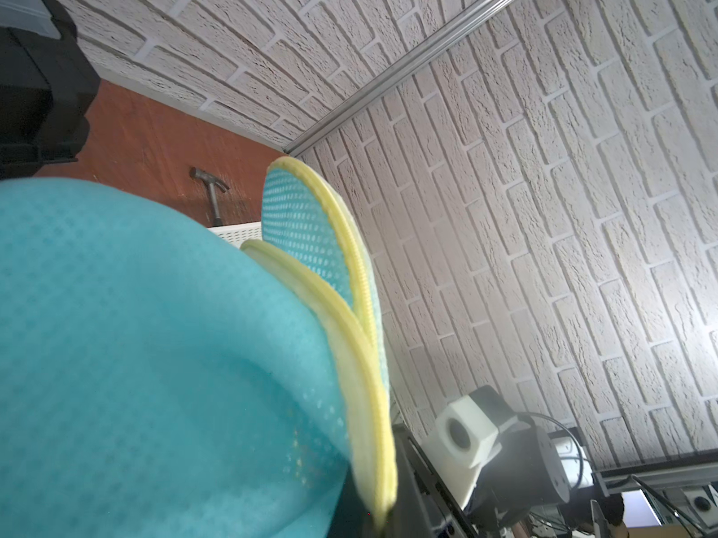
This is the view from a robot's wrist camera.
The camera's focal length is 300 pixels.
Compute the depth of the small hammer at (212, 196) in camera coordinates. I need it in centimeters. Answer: It's about 56.8 centimeters away.
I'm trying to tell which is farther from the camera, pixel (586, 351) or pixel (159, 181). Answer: Farther: pixel (586, 351)
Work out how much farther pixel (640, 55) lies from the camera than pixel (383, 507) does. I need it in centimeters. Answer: That's about 50.4 centimeters.
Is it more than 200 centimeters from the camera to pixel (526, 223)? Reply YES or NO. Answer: NO
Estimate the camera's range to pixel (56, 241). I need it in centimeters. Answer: Its depth is about 7.0 centimeters.
